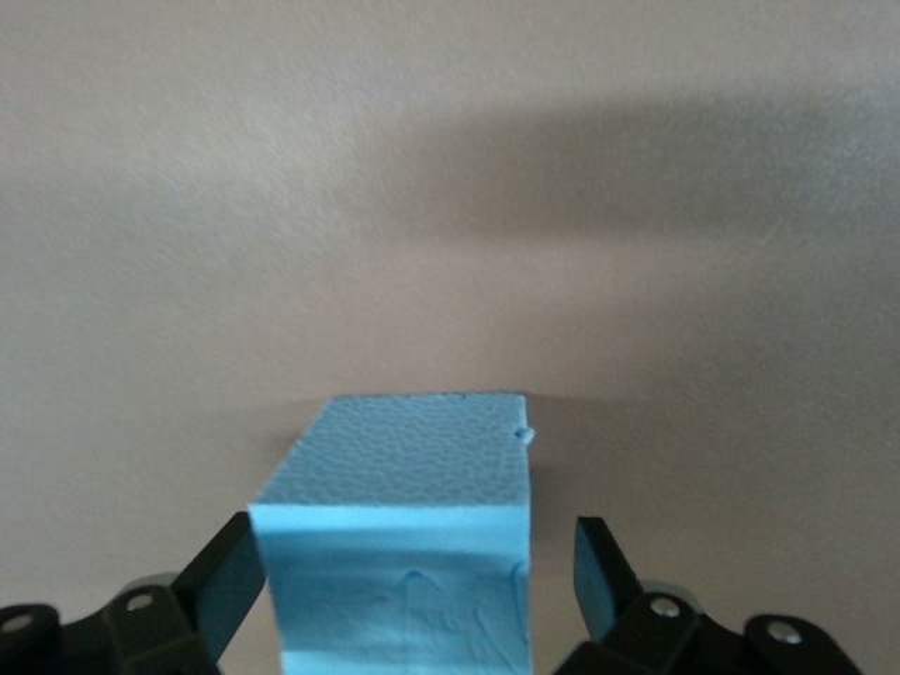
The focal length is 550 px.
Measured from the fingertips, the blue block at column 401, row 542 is 0.064m away.
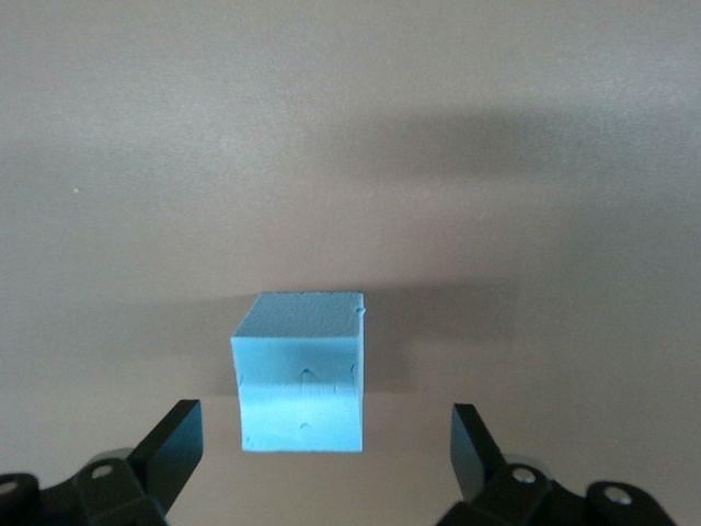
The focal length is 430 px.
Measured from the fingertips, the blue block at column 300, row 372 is 0.033m away.
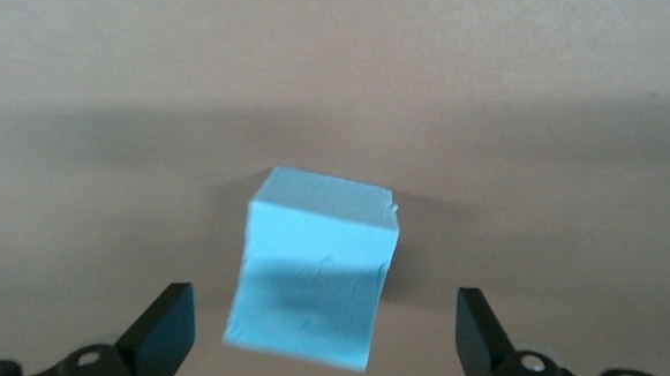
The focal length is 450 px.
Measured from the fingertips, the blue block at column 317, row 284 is 0.012m away.
